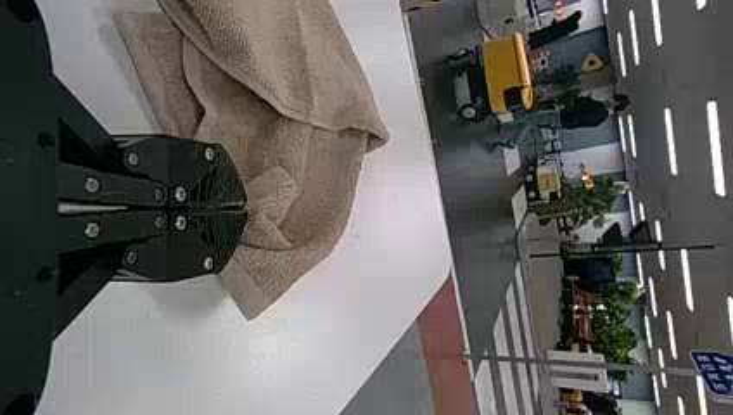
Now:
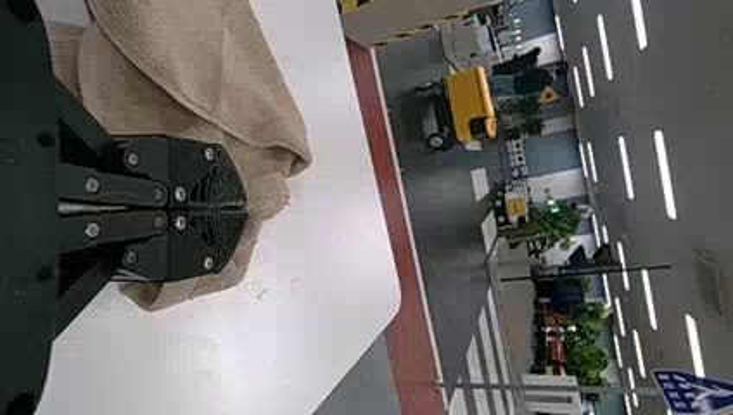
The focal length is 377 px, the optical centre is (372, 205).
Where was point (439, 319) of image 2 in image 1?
[468, 292]
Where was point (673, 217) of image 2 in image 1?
[721, 194]
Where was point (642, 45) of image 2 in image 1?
[699, 6]
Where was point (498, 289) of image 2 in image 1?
[527, 265]
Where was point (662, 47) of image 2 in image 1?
[722, 8]
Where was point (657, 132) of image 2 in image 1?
[711, 103]
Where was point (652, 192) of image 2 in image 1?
[699, 168]
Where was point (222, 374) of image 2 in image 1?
[296, 324]
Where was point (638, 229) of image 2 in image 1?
[680, 207]
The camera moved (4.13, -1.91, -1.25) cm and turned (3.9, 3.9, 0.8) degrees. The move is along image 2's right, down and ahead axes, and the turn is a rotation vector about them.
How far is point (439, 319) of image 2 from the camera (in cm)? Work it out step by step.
Match in image 1: (468, 292)
Lens distortion: small
Without the rotation = (468, 292) rotated by (-3.9, -3.9, -0.8) degrees = (444, 317)
Disparity in x = 444 - 439 = 5 px, too small to triangulate
Depth by eye ≈ 352.6 cm
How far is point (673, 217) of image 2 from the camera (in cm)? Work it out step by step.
Match in image 1: (721, 194)
Lens distortion: small
Without the rotation = (721, 194) rotated by (-3.9, -3.9, -0.8) degrees = (676, 215)
Disparity in x = 676 - 673 = 3 px, too small to triangulate
Depth by eye ≈ 519.4 cm
